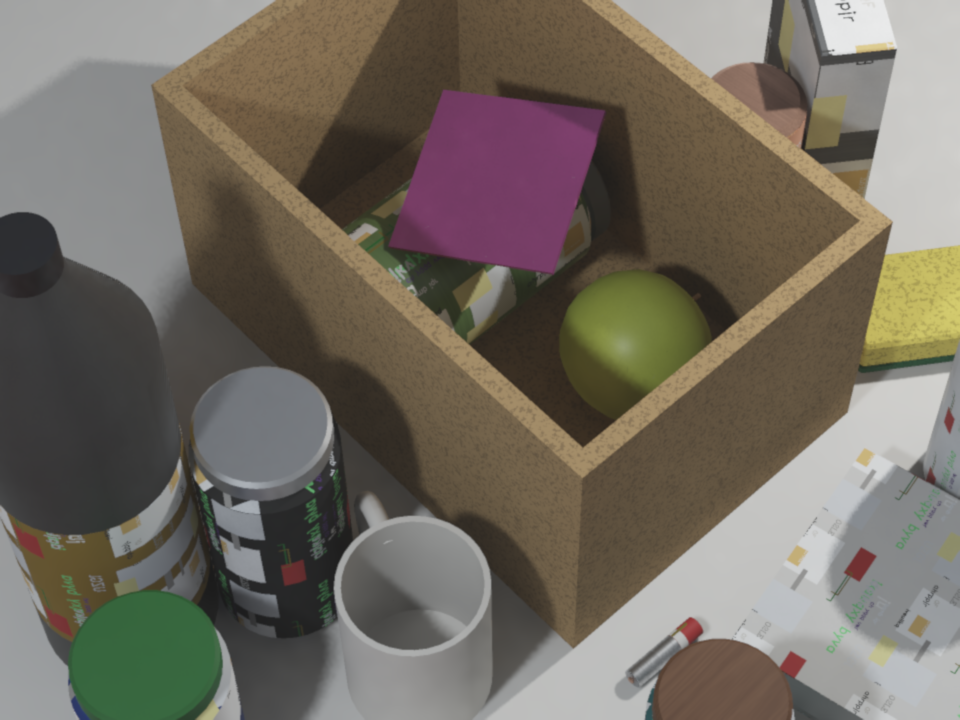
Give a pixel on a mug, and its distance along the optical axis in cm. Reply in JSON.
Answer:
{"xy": [414, 609], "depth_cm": 114.1}

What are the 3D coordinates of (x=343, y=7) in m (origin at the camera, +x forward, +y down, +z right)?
(1.165, -0.179, -0.069)

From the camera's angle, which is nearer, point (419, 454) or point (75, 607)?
point (75, 607)

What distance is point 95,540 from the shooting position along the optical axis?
1000 millimetres

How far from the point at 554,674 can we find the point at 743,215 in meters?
0.246

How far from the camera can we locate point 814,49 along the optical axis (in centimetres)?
113.2

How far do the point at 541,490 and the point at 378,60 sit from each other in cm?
29.8

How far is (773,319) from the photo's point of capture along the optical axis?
103.3 centimetres

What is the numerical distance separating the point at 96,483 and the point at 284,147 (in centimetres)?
30.3

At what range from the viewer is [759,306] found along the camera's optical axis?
1037mm

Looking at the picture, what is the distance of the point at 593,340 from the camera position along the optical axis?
3.761ft

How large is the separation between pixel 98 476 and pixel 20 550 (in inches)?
3.74

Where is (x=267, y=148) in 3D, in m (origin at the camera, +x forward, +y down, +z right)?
(1.200, -0.111, -0.111)

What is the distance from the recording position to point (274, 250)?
1118mm

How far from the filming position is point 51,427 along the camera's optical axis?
92.5cm

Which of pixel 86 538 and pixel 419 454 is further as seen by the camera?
pixel 419 454

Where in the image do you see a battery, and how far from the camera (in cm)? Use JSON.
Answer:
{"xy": [663, 652], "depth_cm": 112.0}

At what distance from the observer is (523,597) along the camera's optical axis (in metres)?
1.144

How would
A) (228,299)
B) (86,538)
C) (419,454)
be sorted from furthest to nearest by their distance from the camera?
(228,299) → (419,454) → (86,538)
